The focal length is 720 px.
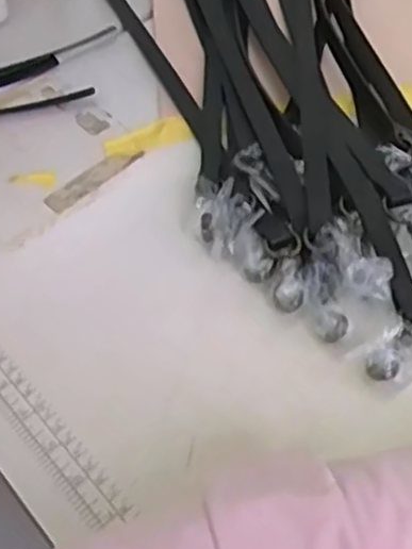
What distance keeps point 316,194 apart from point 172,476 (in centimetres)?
19.7

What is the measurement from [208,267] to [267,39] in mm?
245

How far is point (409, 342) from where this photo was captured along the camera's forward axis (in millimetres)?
400

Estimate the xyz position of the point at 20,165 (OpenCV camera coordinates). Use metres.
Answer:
(-0.136, -0.080, 0.525)

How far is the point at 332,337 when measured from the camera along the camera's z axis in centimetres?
40.2

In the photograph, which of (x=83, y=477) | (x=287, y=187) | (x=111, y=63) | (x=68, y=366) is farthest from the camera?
(x=111, y=63)

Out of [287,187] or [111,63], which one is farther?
[111,63]

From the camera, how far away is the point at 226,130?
523 mm

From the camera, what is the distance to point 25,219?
0.50 metres

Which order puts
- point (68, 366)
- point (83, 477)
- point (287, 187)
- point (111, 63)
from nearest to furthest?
point (83, 477), point (68, 366), point (287, 187), point (111, 63)

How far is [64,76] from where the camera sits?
60.2cm

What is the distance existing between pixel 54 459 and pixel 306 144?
258mm

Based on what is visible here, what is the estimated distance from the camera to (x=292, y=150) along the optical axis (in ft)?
1.59

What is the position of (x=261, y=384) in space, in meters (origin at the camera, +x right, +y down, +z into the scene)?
(0.030, 0.060, 0.400)

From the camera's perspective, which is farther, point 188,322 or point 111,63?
point 111,63

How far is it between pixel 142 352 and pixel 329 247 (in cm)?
12.7

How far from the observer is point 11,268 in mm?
471

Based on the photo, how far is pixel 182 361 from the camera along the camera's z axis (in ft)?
1.37

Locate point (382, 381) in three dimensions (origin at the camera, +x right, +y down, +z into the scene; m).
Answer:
(0.094, 0.056, 0.389)

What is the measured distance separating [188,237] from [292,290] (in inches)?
3.31

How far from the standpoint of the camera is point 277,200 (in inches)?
18.78

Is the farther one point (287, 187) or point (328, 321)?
point (287, 187)

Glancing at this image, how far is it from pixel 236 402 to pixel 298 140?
0.19 metres
